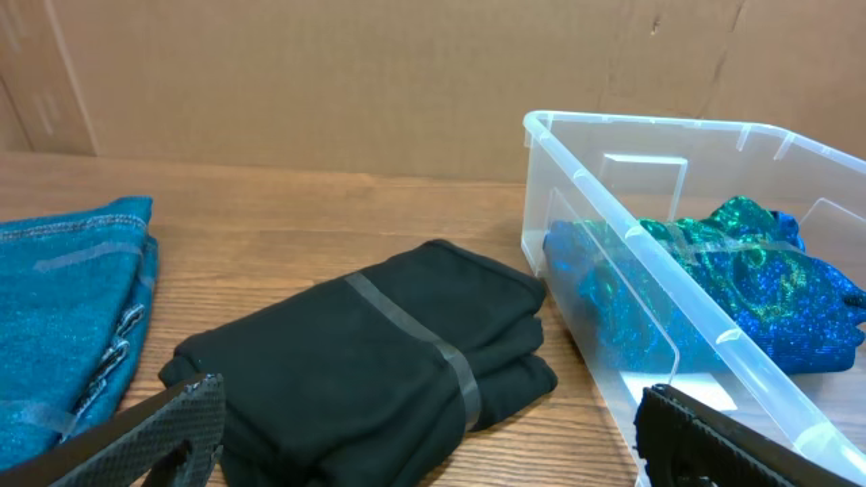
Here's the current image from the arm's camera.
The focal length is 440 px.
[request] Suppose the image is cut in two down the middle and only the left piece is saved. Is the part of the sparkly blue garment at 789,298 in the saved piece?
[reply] no
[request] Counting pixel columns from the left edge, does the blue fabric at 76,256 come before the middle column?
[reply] yes
